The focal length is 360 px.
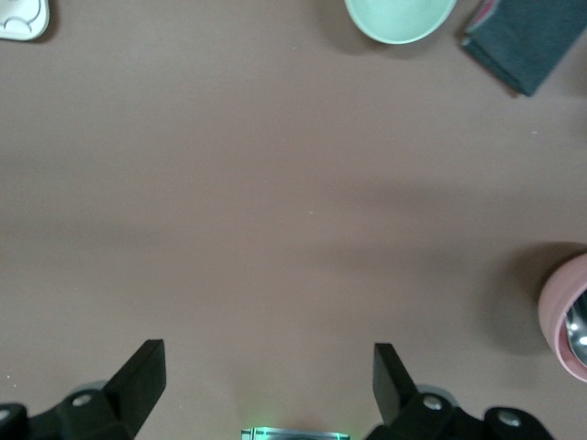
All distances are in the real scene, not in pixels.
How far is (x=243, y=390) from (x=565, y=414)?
22.68 inches

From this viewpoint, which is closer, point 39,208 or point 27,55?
point 27,55

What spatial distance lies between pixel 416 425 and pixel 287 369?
538 millimetres

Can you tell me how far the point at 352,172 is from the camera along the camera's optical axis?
487mm

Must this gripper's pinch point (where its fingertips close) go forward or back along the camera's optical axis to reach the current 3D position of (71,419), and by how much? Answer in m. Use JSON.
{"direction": "back", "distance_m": 0.066}

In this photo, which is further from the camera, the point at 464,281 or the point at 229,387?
the point at 229,387

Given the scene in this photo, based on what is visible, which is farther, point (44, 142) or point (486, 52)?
point (44, 142)

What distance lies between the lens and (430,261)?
53.2 centimetres

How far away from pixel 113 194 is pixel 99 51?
0.598ft

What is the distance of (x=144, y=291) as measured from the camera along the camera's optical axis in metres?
0.542

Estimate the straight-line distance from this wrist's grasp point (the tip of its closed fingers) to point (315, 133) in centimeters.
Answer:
35.5

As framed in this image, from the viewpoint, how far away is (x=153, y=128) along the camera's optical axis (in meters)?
0.465

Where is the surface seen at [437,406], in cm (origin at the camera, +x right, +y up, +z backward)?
(4.1, -5.3, -10.1)

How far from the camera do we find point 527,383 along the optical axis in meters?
0.609

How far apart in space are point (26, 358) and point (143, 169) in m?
0.392

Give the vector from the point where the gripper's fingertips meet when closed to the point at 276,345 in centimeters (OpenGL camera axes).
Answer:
(-2.1, -14.2, -41.4)

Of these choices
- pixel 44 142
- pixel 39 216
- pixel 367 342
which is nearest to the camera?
pixel 44 142

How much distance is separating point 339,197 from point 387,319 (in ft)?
0.715

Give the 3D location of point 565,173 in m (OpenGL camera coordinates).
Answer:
(0.377, 0.067, -0.491)

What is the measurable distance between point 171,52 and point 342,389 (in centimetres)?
57.7

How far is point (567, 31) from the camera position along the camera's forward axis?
424 mm

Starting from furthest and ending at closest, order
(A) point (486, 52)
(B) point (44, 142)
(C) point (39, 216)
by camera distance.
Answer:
(C) point (39, 216)
(B) point (44, 142)
(A) point (486, 52)

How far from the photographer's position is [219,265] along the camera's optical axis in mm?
530

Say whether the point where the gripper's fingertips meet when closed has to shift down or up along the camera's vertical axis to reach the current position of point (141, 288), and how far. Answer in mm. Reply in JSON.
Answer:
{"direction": "down", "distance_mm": 43}

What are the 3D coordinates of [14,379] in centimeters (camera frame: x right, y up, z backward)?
(-47.2, -26.5, -59.1)

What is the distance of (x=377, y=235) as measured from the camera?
1.696 feet

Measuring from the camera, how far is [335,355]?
58.5 centimetres
